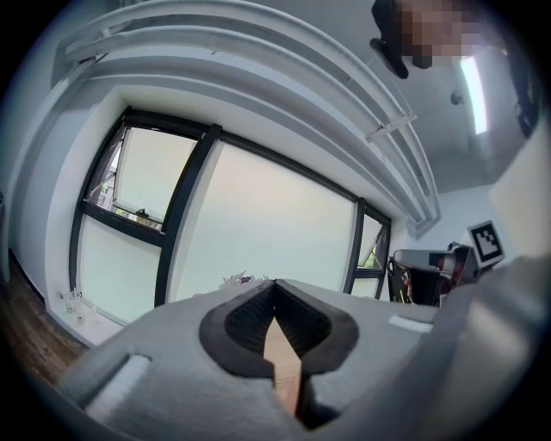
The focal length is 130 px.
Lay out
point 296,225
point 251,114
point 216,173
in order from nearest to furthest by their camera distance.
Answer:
point 251,114 < point 216,173 < point 296,225

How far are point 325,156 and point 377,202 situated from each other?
1010mm

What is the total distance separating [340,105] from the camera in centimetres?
63.3

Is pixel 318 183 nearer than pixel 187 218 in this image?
No

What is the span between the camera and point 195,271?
785 millimetres

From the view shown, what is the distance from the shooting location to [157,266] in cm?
60.4

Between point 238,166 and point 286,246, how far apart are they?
742 mm

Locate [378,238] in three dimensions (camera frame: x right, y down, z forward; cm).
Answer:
(162.8, 30.8, 175.7)

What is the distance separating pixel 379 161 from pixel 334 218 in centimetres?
73.5

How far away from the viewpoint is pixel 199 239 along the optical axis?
0.815 metres

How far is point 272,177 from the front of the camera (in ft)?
3.449

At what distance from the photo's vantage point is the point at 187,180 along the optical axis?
71.3 cm

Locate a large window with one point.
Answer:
[258, 232]

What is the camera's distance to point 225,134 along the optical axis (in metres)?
0.870

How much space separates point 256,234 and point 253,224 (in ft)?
0.263

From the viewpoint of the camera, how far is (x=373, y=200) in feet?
4.388

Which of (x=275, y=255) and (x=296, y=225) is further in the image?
(x=296, y=225)

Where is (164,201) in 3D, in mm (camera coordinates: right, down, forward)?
(-783, -124, 742)
